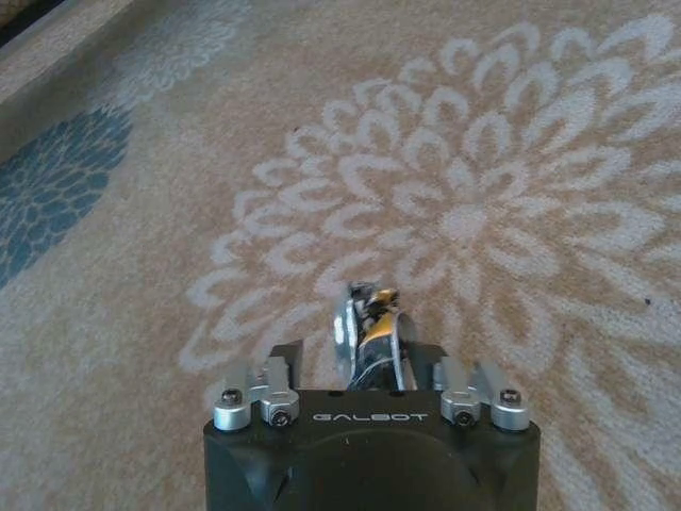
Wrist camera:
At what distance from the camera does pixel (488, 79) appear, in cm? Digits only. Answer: 35.2
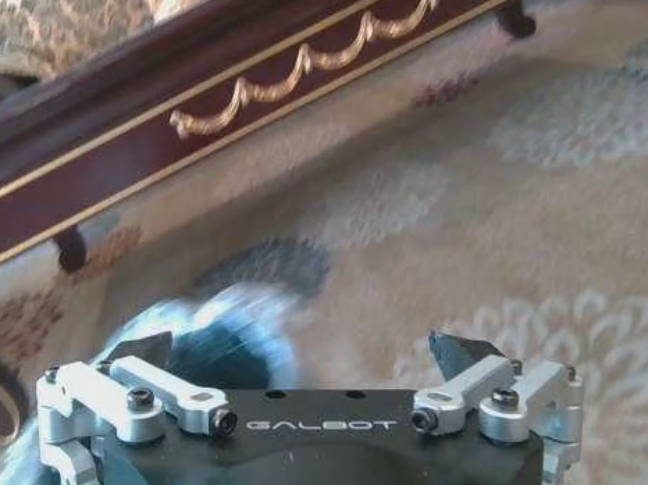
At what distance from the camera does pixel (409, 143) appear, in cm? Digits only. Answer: 134.7
